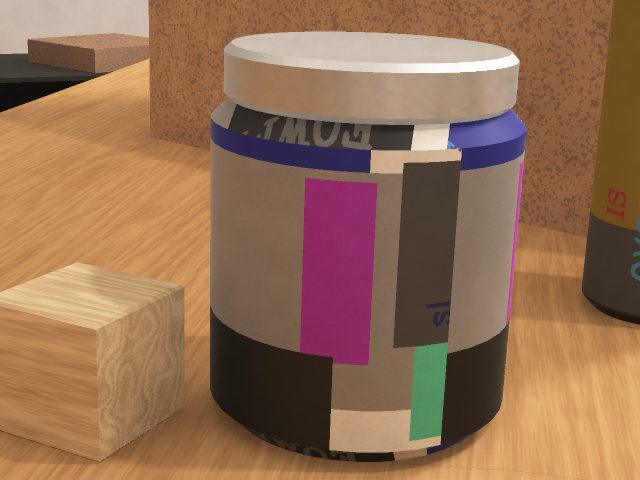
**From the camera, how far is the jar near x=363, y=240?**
~25.7 cm

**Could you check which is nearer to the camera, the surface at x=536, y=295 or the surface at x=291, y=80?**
the surface at x=291, y=80

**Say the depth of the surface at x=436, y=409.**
~27.5 cm

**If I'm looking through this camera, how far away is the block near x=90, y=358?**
~26.7 cm

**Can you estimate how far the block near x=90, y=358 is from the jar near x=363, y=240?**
~7.6 cm

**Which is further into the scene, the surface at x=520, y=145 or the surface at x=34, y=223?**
the surface at x=34, y=223

